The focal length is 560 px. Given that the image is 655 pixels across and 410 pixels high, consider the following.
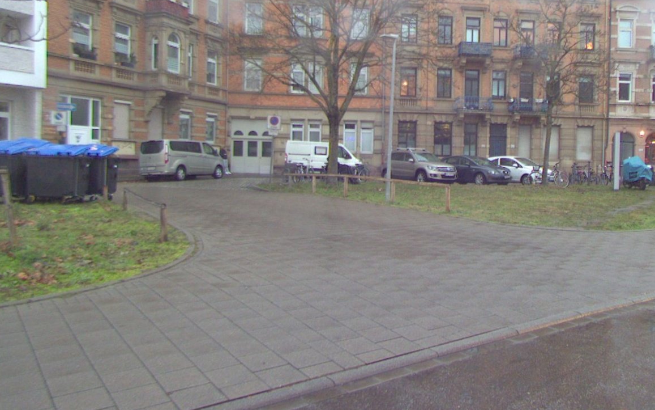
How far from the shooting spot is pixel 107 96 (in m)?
28.9

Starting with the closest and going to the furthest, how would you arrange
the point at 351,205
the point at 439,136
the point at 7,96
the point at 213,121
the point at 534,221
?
1. the point at 534,221
2. the point at 351,205
3. the point at 7,96
4. the point at 213,121
5. the point at 439,136

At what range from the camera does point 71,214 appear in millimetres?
12372

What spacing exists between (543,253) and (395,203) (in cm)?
682

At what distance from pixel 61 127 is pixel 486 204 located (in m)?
18.6

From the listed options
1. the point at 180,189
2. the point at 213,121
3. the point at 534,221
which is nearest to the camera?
the point at 534,221

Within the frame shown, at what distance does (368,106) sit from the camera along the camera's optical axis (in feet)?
123

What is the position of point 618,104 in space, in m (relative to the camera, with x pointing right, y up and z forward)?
(20.63, 6.83, 37.61)

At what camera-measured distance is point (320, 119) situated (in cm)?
3775

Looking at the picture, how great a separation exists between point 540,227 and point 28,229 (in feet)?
30.3

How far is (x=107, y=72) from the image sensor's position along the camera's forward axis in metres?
28.8

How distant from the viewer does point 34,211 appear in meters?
13.0

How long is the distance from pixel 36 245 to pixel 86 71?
878 inches

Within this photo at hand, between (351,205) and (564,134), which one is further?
(564,134)

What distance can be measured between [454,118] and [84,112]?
74.7ft

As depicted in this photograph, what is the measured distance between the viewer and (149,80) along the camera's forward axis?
30.9m

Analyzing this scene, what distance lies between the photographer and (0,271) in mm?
6809

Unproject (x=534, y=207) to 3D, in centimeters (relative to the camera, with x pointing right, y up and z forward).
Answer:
(569, -6, 1496)

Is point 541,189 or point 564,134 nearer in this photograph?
point 541,189

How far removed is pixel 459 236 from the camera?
9.76 metres

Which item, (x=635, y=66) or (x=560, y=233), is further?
(x=635, y=66)

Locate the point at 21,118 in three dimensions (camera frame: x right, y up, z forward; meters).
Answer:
(-13.38, 3.74, 26.18)

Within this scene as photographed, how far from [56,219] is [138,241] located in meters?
3.26
